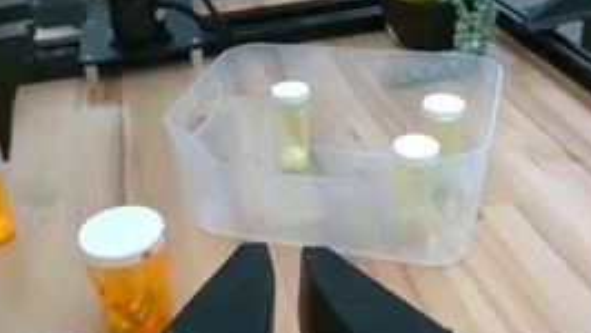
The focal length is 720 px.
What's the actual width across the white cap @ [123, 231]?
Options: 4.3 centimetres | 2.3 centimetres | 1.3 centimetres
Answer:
4.3 centimetres
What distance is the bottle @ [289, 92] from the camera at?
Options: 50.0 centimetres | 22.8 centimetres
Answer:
50.0 centimetres
